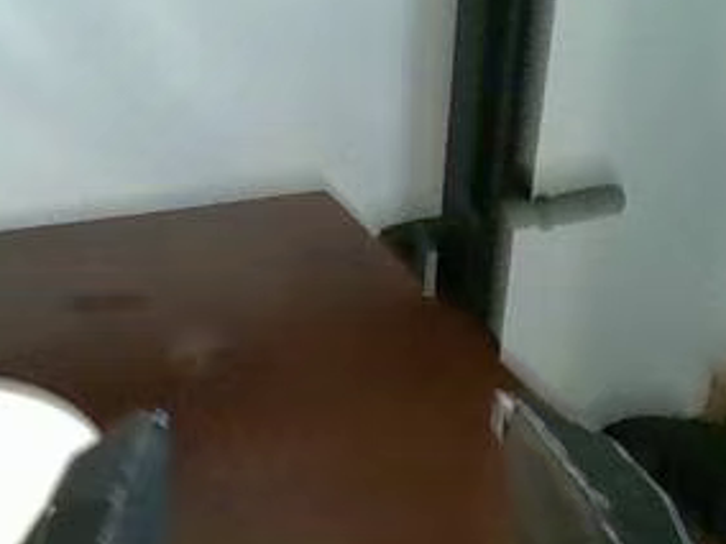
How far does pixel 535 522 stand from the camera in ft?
0.320

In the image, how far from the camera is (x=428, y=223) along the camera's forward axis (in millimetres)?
939

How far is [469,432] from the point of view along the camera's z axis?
470 mm

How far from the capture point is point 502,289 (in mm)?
1000

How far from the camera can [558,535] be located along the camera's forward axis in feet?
0.295

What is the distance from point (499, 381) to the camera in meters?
0.509
